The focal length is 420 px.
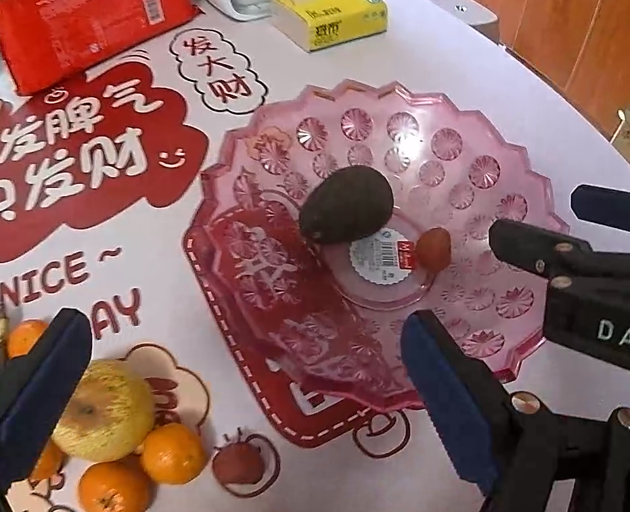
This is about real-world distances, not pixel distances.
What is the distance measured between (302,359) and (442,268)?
151 mm

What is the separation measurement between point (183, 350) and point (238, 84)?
313mm

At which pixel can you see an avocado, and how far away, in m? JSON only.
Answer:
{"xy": [346, 205], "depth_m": 0.299}

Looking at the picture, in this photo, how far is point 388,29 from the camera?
53.1 centimetres

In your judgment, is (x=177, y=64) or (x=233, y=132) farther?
(x=177, y=64)

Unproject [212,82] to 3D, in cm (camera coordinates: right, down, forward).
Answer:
(-11.7, -20.4, 44.8)

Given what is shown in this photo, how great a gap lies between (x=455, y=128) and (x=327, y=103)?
11.8cm

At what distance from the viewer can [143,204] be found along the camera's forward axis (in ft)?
1.150

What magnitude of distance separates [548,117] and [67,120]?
0.596 metres

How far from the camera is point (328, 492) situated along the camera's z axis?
0.244 metres

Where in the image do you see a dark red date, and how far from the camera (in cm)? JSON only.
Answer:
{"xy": [237, 464], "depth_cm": 22.8}

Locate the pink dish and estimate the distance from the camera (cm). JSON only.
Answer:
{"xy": [446, 169], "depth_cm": 35.2}

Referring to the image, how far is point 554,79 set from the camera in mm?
1579

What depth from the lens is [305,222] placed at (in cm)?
30.5

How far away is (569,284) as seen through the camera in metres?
0.109

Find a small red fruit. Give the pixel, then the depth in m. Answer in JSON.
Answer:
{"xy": [435, 247], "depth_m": 0.314}

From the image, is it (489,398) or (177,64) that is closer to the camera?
(489,398)

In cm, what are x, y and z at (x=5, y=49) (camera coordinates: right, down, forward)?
(-37.7, -25.0, 36.0)

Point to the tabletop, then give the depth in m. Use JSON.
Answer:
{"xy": [434, 61], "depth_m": 0.494}

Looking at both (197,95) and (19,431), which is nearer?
(19,431)

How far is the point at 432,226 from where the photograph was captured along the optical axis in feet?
1.148

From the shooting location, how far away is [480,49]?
52.3cm

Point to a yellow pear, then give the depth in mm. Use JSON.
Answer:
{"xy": [105, 410], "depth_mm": 206}
